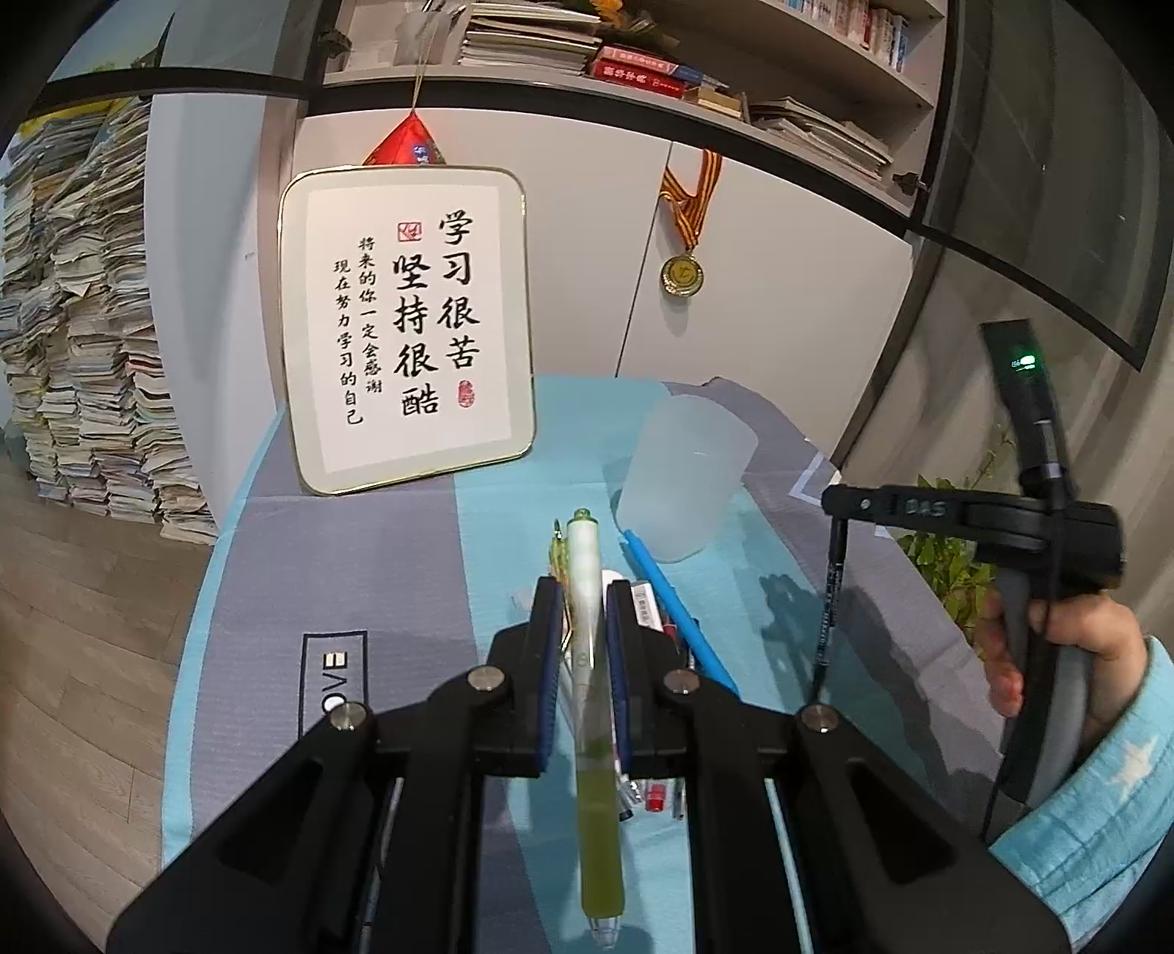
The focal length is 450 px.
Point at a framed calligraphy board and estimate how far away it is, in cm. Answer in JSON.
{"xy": [407, 330], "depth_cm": 29.3}
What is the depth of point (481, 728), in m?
0.068
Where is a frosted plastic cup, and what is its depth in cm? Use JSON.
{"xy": [686, 477], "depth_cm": 26.4}
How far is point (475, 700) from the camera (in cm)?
7.2
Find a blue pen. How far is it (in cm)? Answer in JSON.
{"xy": [679, 609], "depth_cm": 25.6}
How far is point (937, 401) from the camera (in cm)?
70.9
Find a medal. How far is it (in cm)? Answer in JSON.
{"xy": [682, 271], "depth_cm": 59.5}
